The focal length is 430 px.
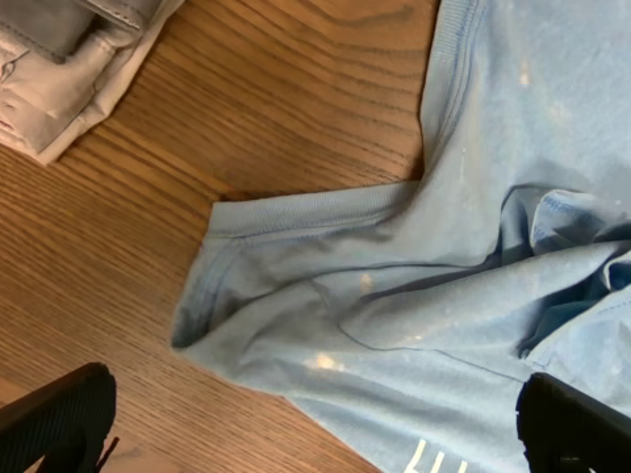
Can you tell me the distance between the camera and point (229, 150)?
0.219 meters

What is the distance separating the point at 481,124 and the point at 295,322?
14.0 cm

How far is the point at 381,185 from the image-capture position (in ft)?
0.722

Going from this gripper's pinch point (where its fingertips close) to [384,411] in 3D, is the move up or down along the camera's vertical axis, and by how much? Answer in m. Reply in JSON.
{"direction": "down", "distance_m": 0.064}

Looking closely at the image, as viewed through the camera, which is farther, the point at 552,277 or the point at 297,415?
the point at 297,415

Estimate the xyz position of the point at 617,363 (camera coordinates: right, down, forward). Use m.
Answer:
(0.166, 0.070, 0.231)

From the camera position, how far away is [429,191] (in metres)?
0.216

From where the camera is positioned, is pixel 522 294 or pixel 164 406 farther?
pixel 164 406

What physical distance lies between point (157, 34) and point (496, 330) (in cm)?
22.8

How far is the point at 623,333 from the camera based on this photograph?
0.230 meters

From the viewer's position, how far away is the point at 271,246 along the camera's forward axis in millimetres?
224

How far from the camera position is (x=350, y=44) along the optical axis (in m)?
0.210

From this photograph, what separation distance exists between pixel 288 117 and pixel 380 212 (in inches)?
2.65

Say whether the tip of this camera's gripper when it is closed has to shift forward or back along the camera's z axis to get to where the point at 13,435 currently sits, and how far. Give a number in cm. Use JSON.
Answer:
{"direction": "back", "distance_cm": 3.0}

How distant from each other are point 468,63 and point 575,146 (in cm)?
7.1

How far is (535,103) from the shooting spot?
214 millimetres

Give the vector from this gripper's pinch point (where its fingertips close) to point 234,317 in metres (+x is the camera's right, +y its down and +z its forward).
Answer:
(-0.042, 0.009, 0.130)

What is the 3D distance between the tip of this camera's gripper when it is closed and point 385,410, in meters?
0.161

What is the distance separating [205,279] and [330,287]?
6.6 cm

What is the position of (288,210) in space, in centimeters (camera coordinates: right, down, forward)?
(-1.4, -1.3, 22.1)

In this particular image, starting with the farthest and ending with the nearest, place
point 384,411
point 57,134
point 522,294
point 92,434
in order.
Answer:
point 384,411 > point 522,294 > point 57,134 > point 92,434

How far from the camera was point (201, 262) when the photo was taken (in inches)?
8.87

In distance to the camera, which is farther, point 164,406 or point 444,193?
point 164,406

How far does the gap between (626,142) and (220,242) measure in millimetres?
217

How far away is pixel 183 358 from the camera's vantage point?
239mm

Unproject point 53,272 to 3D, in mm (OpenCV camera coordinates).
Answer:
(-141, 19, 230)

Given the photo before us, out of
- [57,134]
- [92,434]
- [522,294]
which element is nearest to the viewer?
[92,434]
